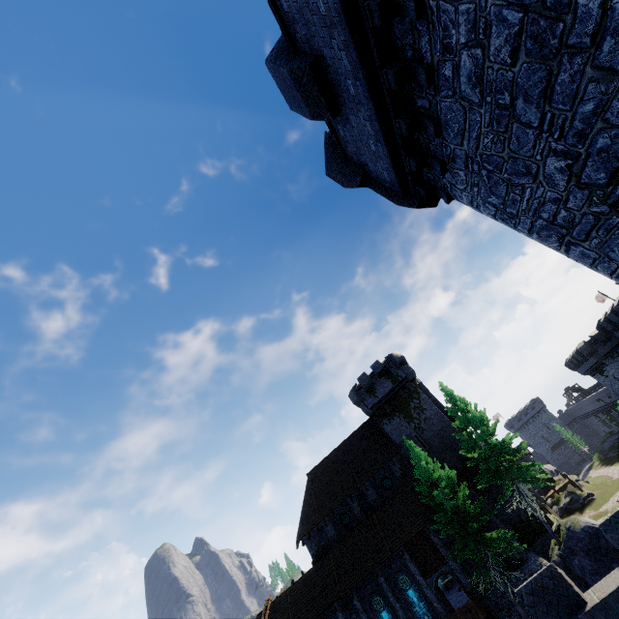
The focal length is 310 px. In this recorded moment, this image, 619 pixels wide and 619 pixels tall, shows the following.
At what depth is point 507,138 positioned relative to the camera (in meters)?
4.87

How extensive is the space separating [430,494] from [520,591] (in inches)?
709

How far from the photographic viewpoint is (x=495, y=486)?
28.4 meters

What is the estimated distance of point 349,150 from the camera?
29.5 ft

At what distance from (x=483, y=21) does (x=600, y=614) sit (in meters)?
13.0

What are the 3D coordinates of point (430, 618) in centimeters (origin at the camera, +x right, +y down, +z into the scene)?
(976, 2485, 2489)

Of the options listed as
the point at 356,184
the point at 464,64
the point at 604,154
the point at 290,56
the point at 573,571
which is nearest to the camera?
the point at 604,154

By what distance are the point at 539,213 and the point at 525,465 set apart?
25.9 metres

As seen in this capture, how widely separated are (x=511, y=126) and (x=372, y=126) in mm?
3121

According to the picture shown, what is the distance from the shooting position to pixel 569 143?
4141mm

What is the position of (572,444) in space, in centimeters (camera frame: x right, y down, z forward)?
(6464, 3321, 7619)

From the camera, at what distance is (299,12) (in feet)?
19.4

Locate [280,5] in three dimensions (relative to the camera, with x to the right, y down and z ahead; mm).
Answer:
(-573, -6108, 6215)

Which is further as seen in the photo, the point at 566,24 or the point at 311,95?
the point at 311,95

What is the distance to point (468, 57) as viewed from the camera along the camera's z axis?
14.3 feet

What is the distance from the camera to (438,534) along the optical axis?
26641mm

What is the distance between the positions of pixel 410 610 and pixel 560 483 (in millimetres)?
46956

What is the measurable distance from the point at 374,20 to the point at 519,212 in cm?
413

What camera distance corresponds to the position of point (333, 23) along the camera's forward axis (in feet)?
17.7

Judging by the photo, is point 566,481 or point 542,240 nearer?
point 542,240

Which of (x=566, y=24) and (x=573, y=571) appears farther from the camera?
(x=573, y=571)

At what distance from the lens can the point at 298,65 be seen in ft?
22.1

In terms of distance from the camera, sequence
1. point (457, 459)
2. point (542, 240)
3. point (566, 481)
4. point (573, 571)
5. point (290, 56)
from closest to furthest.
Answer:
point (542, 240) → point (290, 56) → point (573, 571) → point (457, 459) → point (566, 481)
